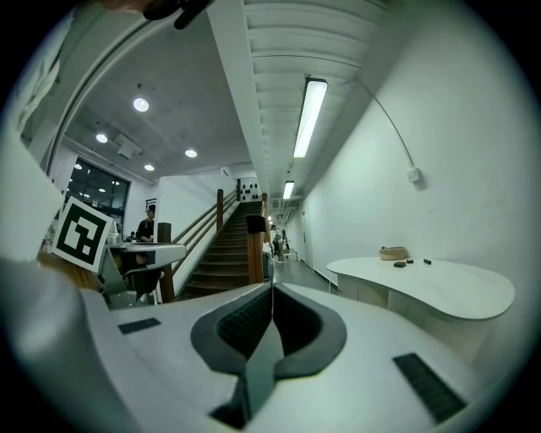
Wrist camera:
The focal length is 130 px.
Prompt: Of the point at [369, 244] and the point at [178, 295], which is a longer way from the camera? Answer in a sentence.
Response: For the point at [369, 244] versus the point at [178, 295], the deeper object is the point at [178, 295].

Prompt: Please tell me the depth of the point at [345, 120] as seen from the camera. Answer in a sentence.
Response: The z-distance from the camera to the point at [345, 120] is 1.31 metres.

Prompt: distance camera the point at [172, 291]
Answer in a sentence.
Response: The camera is separated from the point at [172, 291] by 1.52 metres.

Prompt: How far away does the point at [350, 163] sit from the point where this was shot? Answer in a sentence.
Response: Measured from the camera, the point at [350, 163] is 1.43 metres away.

